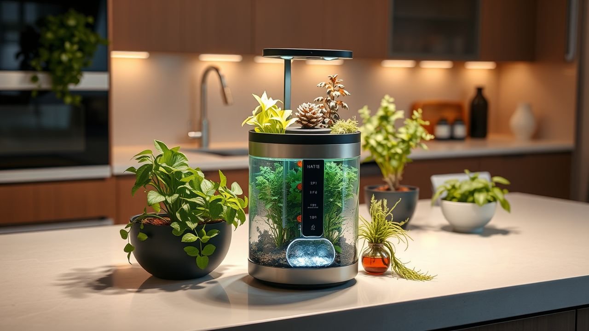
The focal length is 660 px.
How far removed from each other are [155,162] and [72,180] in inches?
77.5

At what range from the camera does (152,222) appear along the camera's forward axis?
1.25m

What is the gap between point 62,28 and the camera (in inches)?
112

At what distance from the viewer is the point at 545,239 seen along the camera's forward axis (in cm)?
161

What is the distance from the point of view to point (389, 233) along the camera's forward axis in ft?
4.16

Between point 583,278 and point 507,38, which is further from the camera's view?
point 507,38

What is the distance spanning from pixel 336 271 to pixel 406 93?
3.57 meters

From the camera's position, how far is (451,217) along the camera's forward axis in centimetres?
169

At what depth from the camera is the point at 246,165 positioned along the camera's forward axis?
3299 millimetres

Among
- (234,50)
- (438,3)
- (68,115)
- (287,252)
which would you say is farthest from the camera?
(438,3)

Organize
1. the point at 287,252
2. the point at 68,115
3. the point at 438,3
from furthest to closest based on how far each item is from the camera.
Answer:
the point at 438,3, the point at 68,115, the point at 287,252

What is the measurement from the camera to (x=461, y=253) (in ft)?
4.83

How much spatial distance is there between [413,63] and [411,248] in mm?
3199

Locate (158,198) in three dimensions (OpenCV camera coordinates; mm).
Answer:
(-242, 59, 1167)

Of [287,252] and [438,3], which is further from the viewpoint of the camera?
[438,3]

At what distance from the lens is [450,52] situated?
14.2 feet

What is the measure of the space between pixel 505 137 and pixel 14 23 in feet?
11.2

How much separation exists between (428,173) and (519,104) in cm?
131

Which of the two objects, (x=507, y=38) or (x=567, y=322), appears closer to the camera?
(x=567, y=322)

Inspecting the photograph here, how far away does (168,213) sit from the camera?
1215 mm

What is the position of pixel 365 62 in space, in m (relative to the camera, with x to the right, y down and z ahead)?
(0.48, -0.69, 4.41)

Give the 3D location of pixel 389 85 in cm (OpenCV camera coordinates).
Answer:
(66, -55, 452)

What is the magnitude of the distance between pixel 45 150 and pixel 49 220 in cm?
32
